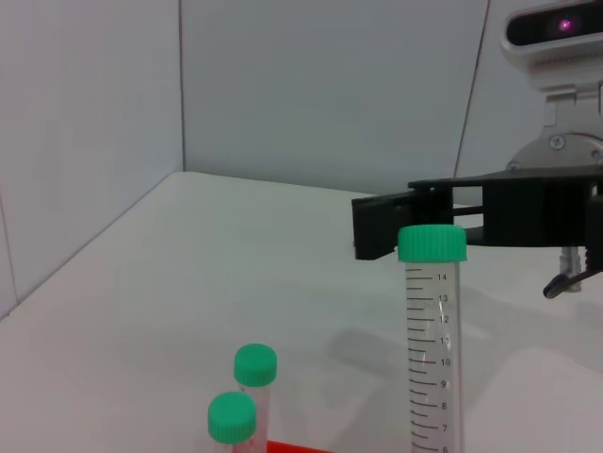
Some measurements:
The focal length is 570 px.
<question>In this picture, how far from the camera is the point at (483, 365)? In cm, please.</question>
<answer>46.2 cm from the camera.</answer>
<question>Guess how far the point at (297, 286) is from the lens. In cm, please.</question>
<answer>Depth: 54.7 cm.</answer>
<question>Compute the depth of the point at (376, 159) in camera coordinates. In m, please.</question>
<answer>Maybe 0.763 m.</answer>
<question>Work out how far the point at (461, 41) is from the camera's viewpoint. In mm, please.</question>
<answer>It's roughly 686 mm from the lens.</answer>
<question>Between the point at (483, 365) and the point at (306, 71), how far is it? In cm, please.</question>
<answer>I get 42.7 cm.</answer>
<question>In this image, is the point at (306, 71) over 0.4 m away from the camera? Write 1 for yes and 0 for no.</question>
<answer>1</answer>
